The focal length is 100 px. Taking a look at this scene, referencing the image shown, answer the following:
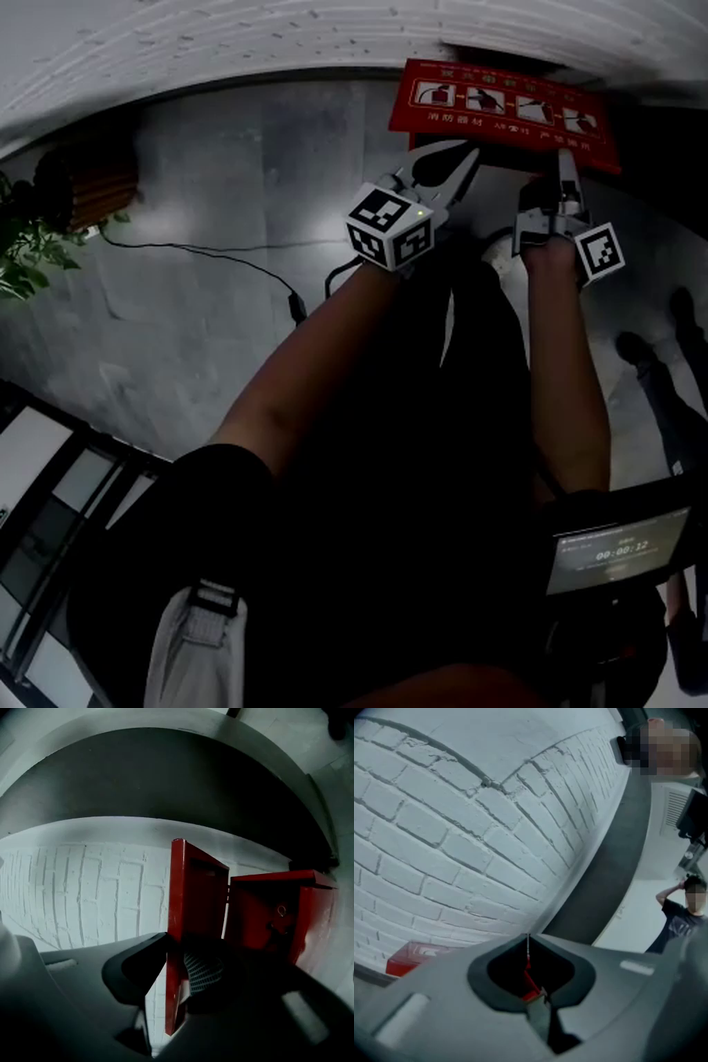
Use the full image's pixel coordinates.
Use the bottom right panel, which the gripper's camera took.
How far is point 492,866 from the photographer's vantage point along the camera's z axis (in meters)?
0.253

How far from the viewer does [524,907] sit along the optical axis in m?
0.391

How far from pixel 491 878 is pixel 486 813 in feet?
0.528

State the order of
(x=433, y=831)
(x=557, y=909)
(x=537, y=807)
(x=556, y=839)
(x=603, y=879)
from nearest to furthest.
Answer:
(x=433, y=831) → (x=537, y=807) → (x=556, y=839) → (x=603, y=879) → (x=557, y=909)

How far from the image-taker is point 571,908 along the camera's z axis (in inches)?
17.28

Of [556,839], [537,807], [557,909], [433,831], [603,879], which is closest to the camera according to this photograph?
[433,831]

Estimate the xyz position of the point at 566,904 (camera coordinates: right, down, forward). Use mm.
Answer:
(159, 90, 463)

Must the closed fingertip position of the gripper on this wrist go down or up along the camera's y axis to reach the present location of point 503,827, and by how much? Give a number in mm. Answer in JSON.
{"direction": "up", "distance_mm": 191}

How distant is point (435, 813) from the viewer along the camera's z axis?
130 millimetres

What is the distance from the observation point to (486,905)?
0.961 feet

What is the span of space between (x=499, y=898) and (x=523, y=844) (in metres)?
0.175

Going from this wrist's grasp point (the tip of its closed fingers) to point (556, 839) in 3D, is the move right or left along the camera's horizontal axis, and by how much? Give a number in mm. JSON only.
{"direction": "right", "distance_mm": 89}

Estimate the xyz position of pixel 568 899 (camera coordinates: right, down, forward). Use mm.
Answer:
(172, 68, 463)

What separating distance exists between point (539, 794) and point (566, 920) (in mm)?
465

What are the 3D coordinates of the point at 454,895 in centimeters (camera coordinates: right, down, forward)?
(-19.4, 2.6, 22.3)

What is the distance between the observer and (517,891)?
0.336 m

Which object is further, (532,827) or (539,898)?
(539,898)

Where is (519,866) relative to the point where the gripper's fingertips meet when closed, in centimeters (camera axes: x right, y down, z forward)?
(-3.1, -10.5, 18.9)

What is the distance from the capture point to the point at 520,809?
0.745ft

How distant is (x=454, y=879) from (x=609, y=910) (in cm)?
50.8

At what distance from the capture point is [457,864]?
0.201 meters

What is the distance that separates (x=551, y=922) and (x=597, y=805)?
0.603 metres

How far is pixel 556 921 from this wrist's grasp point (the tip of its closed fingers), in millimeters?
385

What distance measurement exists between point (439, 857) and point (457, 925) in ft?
0.681

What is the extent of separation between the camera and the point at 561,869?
415 millimetres

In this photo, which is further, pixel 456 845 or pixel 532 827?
pixel 532 827

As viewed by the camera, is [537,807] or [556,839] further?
[556,839]
